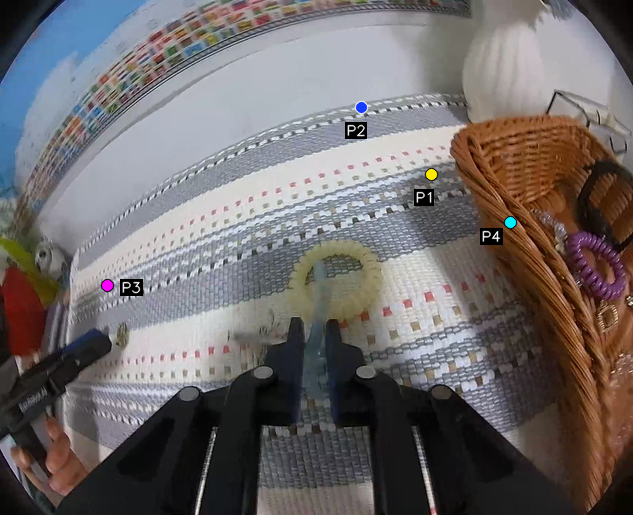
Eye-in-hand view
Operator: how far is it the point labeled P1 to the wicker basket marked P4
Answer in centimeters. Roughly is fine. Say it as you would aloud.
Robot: twelve centimetres
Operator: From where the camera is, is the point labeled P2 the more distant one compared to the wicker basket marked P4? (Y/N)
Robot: Y
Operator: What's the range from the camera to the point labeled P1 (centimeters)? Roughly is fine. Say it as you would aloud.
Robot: seventeen centimetres
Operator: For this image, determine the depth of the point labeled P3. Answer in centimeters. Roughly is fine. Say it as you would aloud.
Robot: twenty-two centimetres
